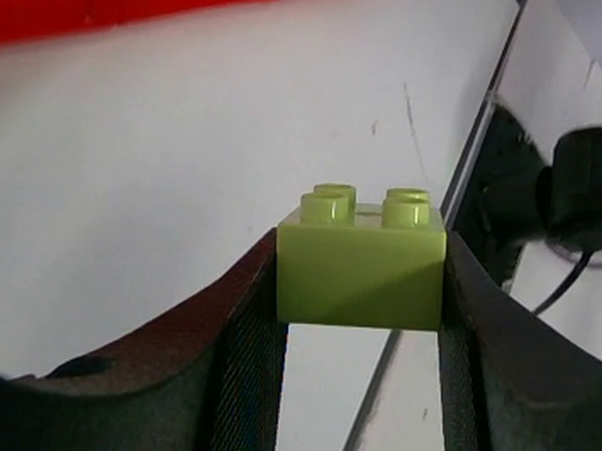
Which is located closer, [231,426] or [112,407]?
[112,407]

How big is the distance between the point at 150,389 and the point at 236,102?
1.174ft

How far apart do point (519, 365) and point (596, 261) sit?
68.0 centimetres

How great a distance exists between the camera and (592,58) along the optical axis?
2.381ft

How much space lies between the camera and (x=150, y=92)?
0.378 m

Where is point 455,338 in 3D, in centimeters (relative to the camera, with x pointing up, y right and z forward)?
(-1.8, 2.5, 10.5)

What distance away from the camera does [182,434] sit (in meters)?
0.069

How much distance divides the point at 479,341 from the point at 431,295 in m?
0.041

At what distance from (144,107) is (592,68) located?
22.10 inches

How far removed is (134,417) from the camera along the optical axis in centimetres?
5.7

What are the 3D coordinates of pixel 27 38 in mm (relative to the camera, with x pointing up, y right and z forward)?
(86, -124, 315)

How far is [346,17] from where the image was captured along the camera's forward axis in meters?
0.484

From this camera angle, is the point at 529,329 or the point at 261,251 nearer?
the point at 529,329

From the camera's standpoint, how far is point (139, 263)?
364 mm

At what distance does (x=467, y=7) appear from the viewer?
58.8 centimetres

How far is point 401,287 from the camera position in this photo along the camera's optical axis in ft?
0.418

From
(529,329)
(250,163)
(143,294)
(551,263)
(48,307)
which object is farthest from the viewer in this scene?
(551,263)

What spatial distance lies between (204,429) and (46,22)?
0.285m

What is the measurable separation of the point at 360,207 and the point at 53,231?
0.229 metres

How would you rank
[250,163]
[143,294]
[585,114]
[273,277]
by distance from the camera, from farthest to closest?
[585,114] → [250,163] → [143,294] → [273,277]

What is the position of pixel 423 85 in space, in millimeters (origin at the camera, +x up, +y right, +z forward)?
(115, 101, 533)

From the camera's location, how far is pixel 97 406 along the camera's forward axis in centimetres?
5.1

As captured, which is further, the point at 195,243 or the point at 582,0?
the point at 582,0
